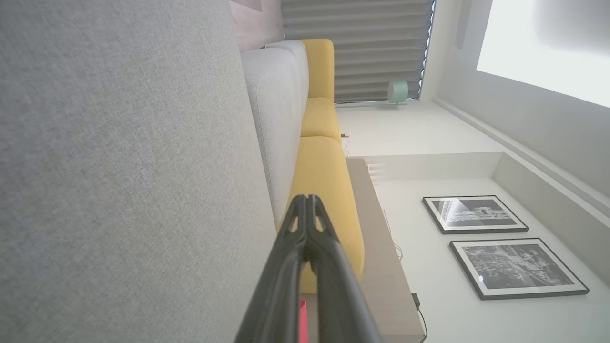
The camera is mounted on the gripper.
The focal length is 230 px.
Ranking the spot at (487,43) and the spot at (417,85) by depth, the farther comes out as the spot at (417,85).
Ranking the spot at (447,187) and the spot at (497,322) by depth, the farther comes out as the spot at (447,187).
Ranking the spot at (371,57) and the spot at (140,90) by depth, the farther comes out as the spot at (371,57).
